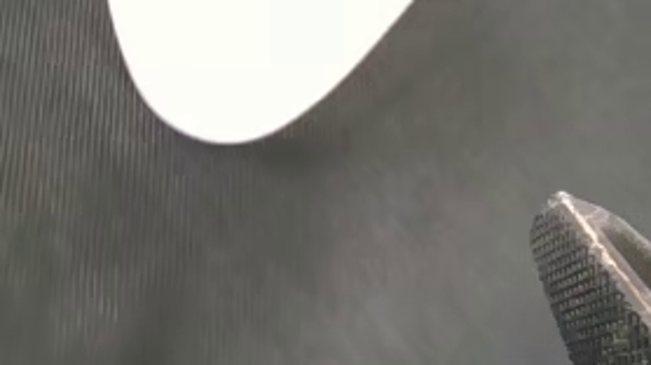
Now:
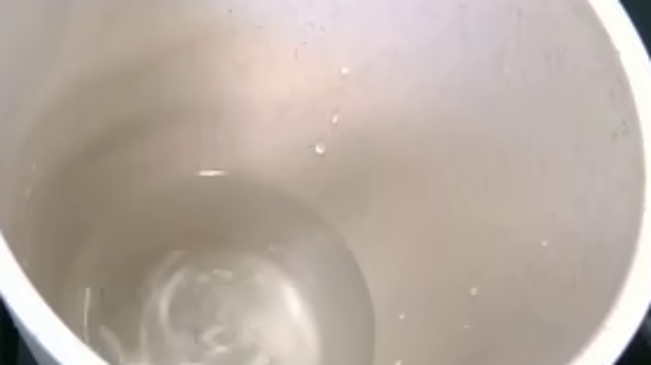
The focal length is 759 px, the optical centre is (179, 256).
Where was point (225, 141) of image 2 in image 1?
out of view
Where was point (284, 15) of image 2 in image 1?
out of view
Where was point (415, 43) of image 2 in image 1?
out of view
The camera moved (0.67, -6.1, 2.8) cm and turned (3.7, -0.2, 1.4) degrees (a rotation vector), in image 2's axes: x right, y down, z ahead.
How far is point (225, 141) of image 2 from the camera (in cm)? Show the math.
Match in image 1: out of view, so can't triangulate
Depth by eye ~ 13.4 cm
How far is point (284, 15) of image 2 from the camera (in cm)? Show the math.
Match in image 1: out of view, so can't triangulate
Depth by eye ~ 11.0 cm
